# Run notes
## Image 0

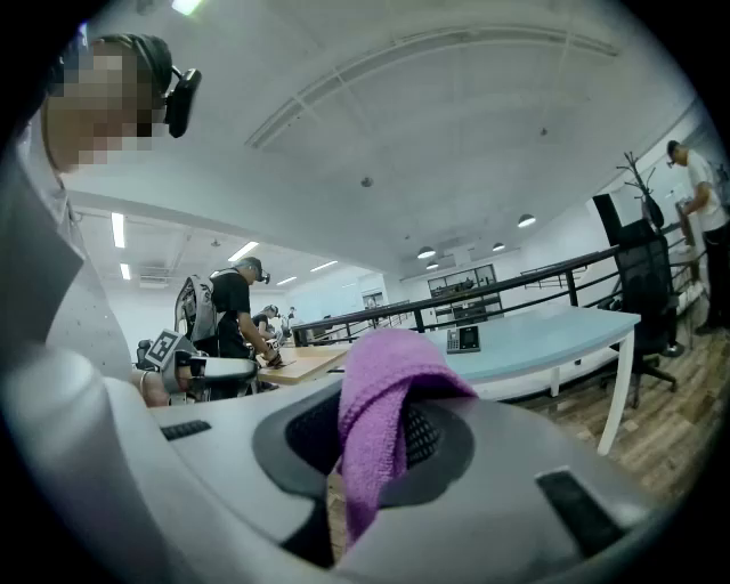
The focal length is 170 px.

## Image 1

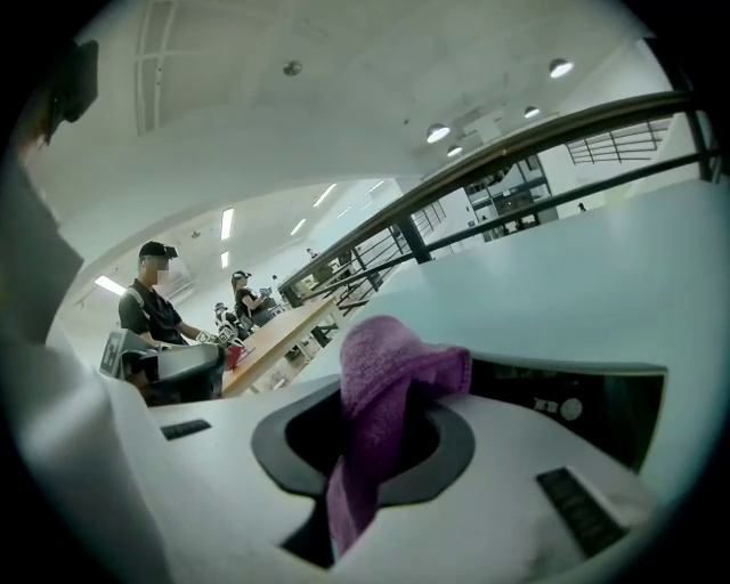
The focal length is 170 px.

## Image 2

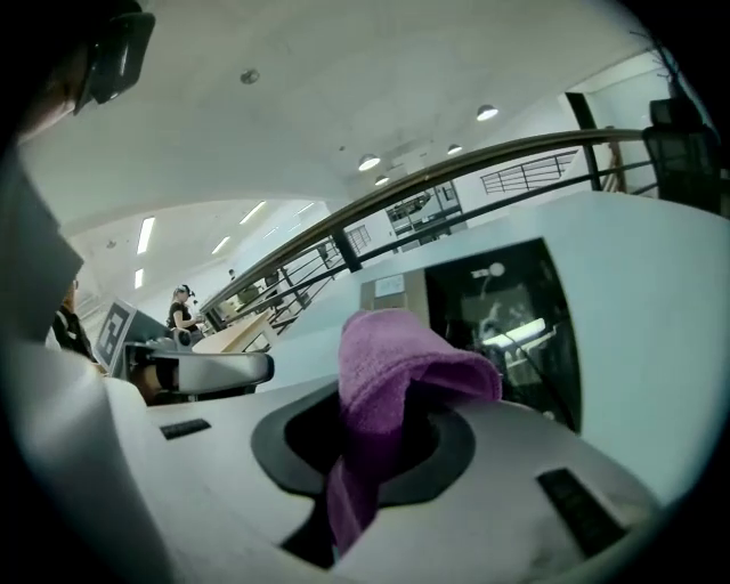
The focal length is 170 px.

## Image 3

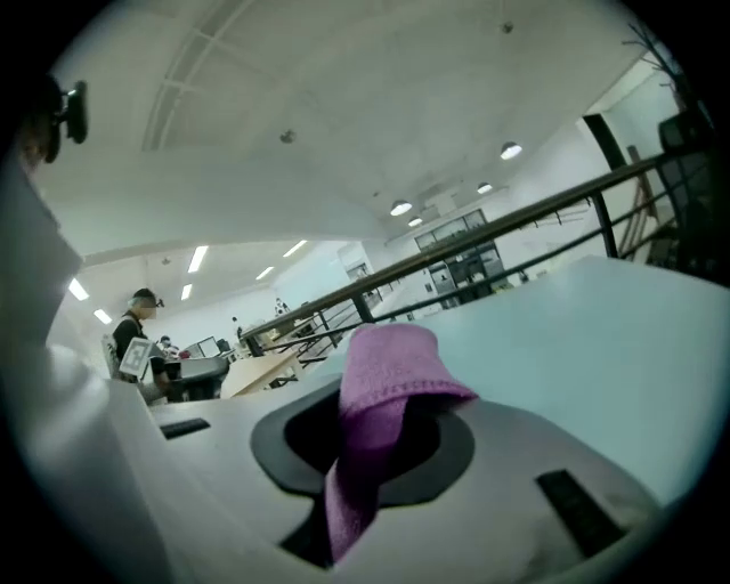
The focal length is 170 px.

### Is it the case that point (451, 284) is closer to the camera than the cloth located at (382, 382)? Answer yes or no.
no

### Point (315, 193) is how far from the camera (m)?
approx. 3.03 m

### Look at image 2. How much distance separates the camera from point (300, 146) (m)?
approx. 2.74 m

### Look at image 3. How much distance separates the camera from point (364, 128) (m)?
approx. 2.22 m

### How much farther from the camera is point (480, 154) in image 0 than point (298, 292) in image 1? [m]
0.65 m

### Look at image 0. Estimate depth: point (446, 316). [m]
approx. 6.50 m

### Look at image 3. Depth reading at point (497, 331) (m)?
approx. 0.36 m

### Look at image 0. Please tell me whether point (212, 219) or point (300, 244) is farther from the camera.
point (300, 244)

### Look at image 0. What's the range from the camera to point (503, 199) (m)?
approx. 3.49 m

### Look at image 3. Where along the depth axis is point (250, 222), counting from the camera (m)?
approx. 1.94 m

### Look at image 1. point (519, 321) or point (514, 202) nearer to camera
point (519, 321)

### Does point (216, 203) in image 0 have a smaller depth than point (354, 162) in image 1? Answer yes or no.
yes

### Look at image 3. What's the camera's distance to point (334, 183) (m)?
approx. 3.27 m

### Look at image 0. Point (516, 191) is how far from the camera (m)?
approx. 3.12 m

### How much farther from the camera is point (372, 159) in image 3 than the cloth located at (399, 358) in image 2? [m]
2.90 m

